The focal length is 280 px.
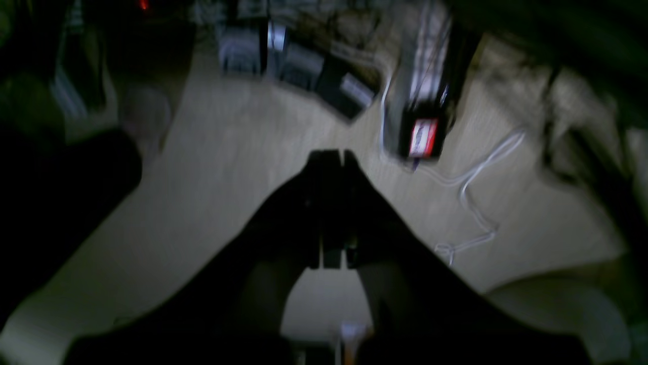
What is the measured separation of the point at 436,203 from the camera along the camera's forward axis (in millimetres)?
854

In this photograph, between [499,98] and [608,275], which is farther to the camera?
[608,275]

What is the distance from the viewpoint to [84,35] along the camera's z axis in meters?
0.554

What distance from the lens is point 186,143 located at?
0.746 m

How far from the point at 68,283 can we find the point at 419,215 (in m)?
1.386

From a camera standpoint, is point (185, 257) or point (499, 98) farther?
point (185, 257)

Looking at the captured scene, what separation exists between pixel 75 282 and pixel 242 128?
3.347 feet

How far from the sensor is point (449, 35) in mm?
535

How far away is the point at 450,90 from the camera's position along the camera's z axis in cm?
60.1

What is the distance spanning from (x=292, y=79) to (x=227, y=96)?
174 mm

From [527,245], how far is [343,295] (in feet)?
2.180

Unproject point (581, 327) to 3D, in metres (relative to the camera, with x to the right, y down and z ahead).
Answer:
(0.814, 0.457, 0.871)

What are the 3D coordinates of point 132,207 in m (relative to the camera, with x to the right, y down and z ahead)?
(-0.629, 0.069, 0.875)

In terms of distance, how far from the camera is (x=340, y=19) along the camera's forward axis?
22.39 inches

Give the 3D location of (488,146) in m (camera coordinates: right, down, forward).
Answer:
(0.429, -0.104, 0.740)

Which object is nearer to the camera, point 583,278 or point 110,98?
point 110,98

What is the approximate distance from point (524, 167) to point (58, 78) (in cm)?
113.2

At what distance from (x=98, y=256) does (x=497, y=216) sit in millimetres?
1405

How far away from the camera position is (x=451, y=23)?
20.51 inches

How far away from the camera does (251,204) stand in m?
0.860

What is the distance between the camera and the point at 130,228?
0.929m
